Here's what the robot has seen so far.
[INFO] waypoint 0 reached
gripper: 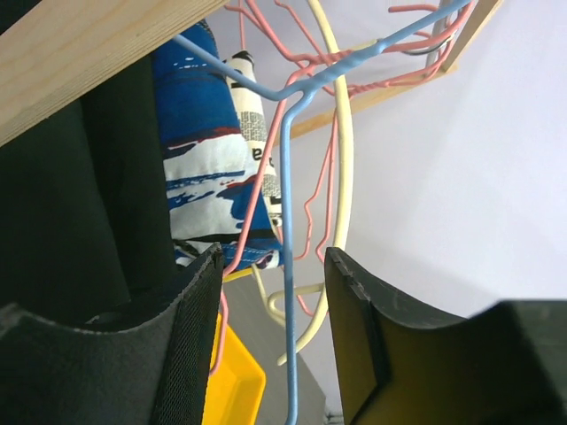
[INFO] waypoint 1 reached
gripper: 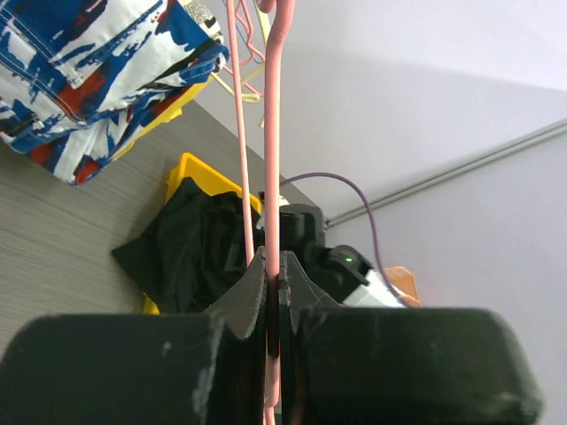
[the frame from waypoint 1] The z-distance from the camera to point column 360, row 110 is 0.96 m.
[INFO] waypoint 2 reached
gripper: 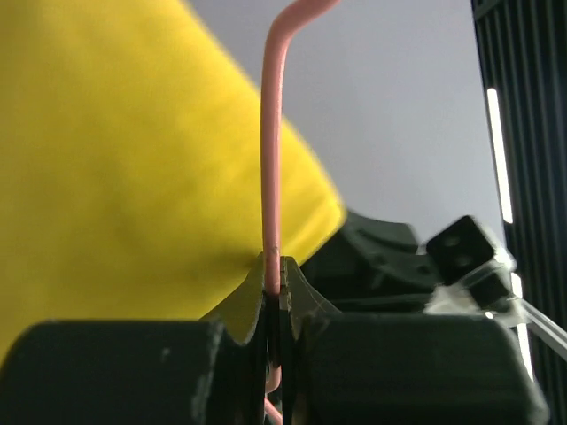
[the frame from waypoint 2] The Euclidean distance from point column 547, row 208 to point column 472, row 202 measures 1.86 m.
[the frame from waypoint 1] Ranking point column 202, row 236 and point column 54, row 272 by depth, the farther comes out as point column 202, row 236.
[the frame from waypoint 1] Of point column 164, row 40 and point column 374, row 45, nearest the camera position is point column 164, row 40.
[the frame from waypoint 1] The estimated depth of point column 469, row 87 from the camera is 0.90 m.
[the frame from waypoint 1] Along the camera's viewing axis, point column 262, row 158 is 1.10 m out.
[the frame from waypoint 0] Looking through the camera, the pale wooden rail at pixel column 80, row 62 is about 0.11 m away.
